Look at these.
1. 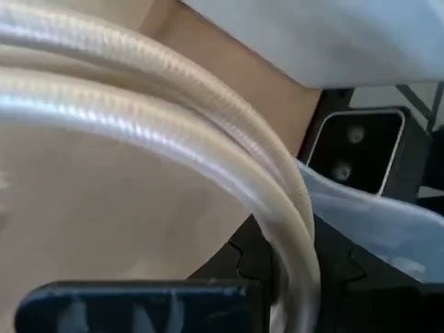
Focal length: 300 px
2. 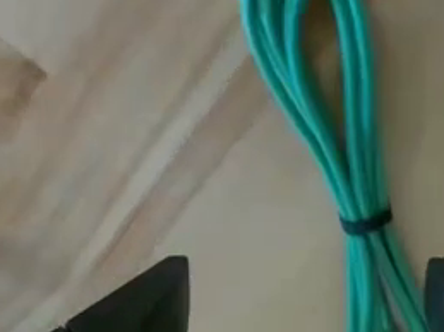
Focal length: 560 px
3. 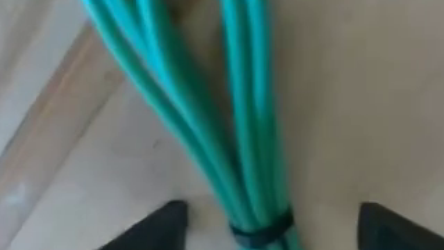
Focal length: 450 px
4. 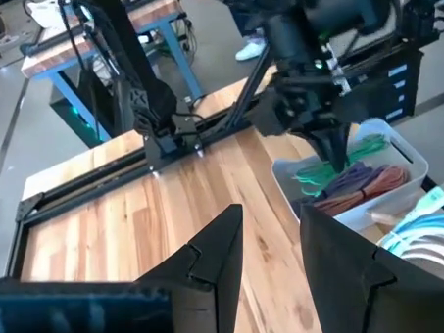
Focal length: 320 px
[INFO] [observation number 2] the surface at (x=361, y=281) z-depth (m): 0.17
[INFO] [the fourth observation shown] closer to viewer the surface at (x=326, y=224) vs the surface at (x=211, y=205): surface at (x=326, y=224)
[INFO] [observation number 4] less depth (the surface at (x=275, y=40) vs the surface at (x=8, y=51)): surface at (x=275, y=40)
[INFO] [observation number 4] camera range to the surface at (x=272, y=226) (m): 0.53
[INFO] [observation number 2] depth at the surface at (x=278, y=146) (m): 0.16
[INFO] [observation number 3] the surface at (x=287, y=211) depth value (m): 0.09
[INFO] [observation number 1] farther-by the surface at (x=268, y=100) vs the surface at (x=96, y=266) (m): 0.03
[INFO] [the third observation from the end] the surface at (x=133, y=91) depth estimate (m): 0.17
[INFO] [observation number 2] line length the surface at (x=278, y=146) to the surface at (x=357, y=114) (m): 0.03
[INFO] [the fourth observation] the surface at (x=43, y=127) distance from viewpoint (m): 3.00
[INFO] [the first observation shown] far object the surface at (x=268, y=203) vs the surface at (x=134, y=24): surface at (x=134, y=24)
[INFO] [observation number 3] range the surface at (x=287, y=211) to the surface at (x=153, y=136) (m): 0.03
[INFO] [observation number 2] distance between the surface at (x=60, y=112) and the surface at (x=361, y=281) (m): 0.10
